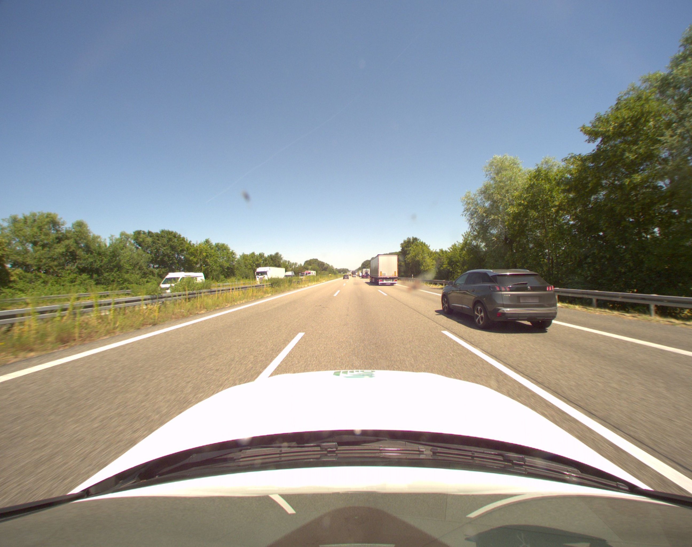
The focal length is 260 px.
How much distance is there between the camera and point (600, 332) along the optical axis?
651 centimetres

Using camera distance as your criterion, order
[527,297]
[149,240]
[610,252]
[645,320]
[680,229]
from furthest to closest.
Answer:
1. [149,240]
2. [610,252]
3. [680,229]
4. [645,320]
5. [527,297]

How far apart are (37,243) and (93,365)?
36.1 meters

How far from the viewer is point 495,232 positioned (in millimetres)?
22935

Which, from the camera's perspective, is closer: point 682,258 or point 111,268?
point 682,258

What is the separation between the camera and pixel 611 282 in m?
12.7

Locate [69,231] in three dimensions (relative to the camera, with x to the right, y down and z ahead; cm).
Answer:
(-3192, -457, 2936)

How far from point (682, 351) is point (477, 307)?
12.1 feet

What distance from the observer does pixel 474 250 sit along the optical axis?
1041 inches

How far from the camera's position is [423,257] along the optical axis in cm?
4842

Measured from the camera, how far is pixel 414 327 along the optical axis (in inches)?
285

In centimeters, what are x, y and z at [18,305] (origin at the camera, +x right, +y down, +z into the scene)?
(-811, 81, 632)

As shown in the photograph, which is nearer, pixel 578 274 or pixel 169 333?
pixel 169 333

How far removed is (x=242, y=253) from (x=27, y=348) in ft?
252

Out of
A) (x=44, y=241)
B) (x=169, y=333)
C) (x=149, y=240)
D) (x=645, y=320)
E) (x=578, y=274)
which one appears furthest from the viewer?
(x=149, y=240)

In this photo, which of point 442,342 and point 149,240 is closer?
point 442,342

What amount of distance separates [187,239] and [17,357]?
51.7 m

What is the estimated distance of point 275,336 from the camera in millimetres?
6463

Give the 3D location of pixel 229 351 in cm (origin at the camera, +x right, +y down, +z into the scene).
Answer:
(-244, 157, 522)

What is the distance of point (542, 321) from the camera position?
537 cm

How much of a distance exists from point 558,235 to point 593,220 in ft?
9.59

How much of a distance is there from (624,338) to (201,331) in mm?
10347

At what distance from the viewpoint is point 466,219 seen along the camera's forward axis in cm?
2277
